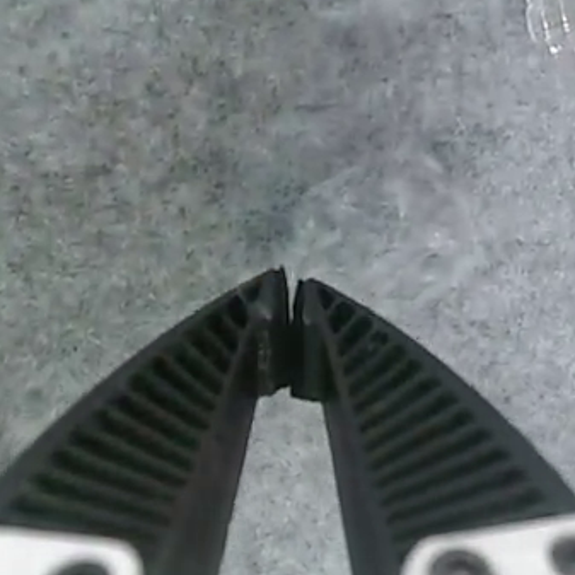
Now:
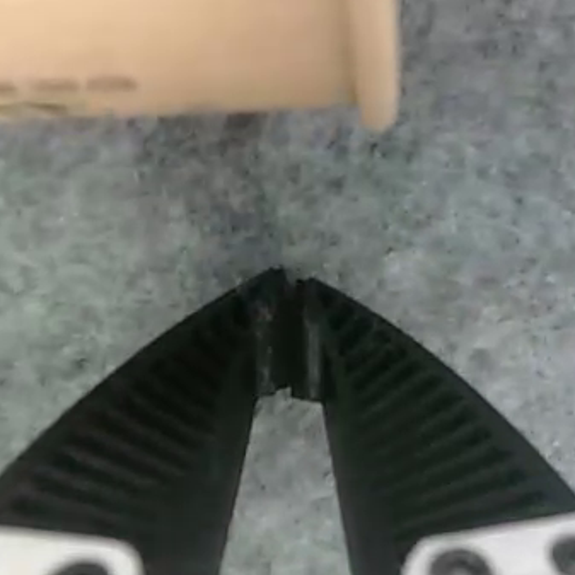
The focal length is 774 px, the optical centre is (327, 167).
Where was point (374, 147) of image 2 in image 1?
out of view
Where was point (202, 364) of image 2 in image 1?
on the gripper
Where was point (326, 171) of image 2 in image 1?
out of view
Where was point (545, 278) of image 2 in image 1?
[69, 325]
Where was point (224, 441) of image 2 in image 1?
on the gripper
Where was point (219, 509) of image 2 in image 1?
on the gripper
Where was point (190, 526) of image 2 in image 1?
on the gripper
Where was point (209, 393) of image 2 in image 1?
on the gripper
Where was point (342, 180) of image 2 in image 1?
out of view
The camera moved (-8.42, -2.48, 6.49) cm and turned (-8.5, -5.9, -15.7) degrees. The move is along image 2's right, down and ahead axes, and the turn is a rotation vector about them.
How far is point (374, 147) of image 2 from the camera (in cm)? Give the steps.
In image 1: out of view, so can't triangulate
Depth ≈ 12.3 cm
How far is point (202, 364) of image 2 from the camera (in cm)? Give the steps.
In image 1: it moves with the camera, so can't triangulate
Depth ≈ 10.5 cm
